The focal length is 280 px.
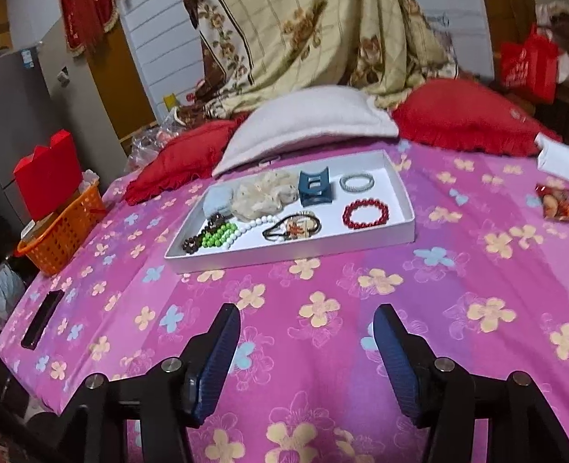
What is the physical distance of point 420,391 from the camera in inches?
2.41

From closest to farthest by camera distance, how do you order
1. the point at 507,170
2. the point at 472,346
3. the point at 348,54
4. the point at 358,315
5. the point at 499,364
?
the point at 499,364, the point at 472,346, the point at 358,315, the point at 507,170, the point at 348,54

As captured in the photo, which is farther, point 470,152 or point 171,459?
point 470,152

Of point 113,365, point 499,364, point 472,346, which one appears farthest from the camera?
point 113,365

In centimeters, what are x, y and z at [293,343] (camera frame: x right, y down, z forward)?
(0.8, 10.5, 24.7)

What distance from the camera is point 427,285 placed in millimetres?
248

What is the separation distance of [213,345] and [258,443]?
0.16m

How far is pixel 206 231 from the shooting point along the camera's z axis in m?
0.44

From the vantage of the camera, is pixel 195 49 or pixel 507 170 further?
pixel 195 49

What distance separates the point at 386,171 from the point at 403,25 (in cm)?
82.1

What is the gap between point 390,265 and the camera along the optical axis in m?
0.29

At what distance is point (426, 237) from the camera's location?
0.983 ft

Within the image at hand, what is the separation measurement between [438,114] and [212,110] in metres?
0.86

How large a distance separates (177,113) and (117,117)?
24.58 inches

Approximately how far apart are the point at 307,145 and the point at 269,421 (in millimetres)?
551

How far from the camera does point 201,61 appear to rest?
1.15 meters

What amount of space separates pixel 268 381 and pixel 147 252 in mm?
356

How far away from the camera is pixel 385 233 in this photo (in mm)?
297

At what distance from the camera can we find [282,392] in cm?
20.9

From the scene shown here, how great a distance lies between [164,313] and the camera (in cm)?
33.0

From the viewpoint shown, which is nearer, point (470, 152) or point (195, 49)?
point (470, 152)

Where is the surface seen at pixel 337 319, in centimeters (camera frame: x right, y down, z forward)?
(5.0, 8.4, 25.4)

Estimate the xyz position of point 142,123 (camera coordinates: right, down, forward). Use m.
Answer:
(-0.822, -0.616, 1.366)
